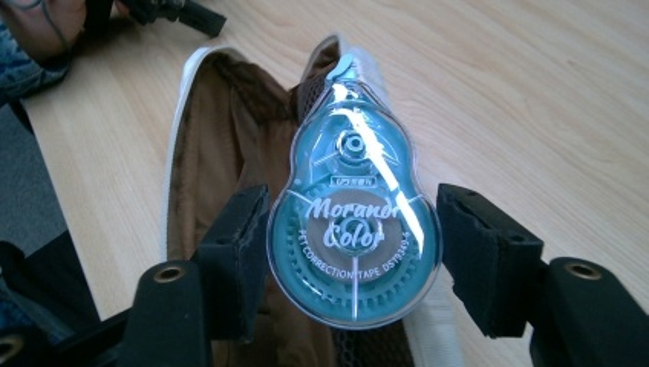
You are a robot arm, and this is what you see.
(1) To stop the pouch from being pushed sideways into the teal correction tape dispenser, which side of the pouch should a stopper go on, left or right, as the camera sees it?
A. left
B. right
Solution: B
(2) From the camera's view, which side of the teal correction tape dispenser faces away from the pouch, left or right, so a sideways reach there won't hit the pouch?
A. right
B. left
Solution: A
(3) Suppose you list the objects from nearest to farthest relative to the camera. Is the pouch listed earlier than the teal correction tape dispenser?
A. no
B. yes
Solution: A
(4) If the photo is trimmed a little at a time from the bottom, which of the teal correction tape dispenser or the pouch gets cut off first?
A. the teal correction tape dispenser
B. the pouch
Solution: A
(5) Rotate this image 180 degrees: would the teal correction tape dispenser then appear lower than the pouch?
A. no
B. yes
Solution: A
